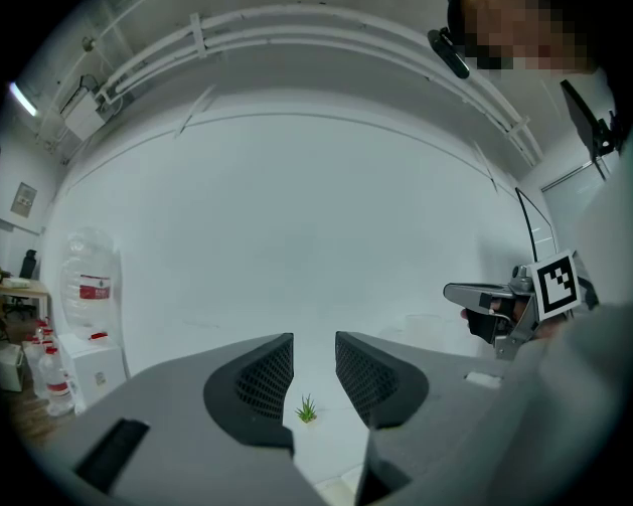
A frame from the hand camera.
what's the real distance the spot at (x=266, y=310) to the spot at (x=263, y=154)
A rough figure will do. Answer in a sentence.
The straight-line distance between the spot at (x=266, y=310) and the spot at (x=263, y=154) is 27 in.

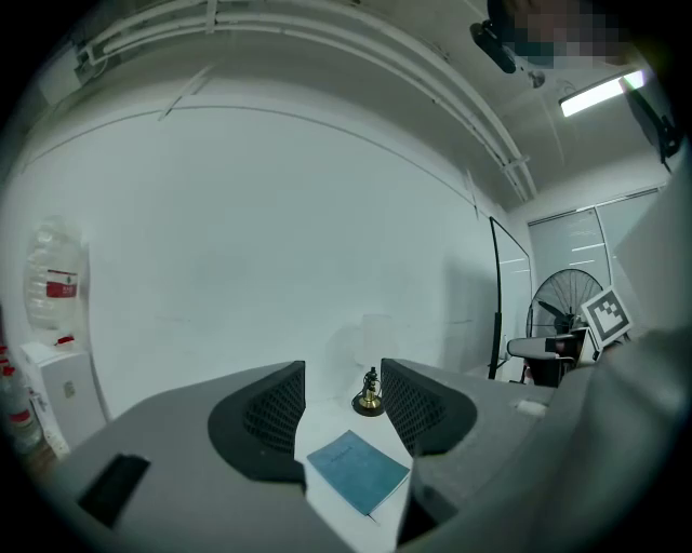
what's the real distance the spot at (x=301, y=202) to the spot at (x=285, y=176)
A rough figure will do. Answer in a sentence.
The straight-line distance between the spot at (x=301, y=202) and the spot at (x=285, y=176) is 6 in.

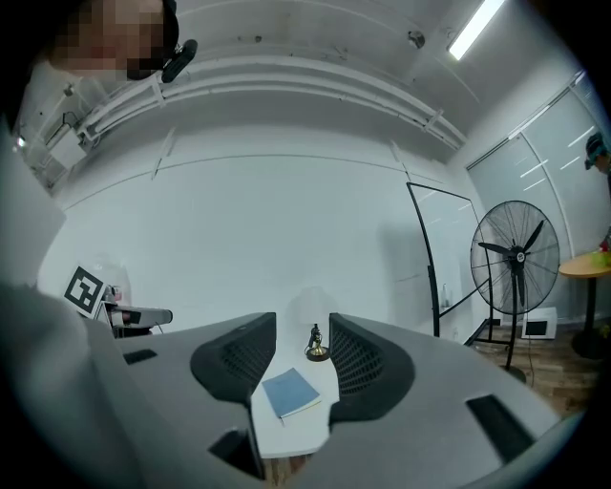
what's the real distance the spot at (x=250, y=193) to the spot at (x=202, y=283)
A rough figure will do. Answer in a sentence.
The straight-line distance between the spot at (x=250, y=193) and the spot at (x=202, y=283) is 27 in.

